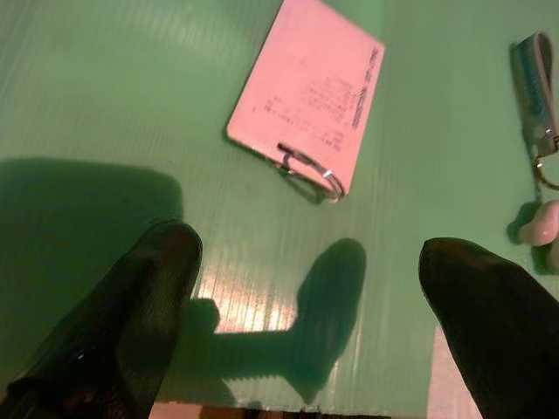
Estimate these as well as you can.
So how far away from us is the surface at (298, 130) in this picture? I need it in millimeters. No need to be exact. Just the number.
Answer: 129
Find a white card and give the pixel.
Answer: (307, 92)
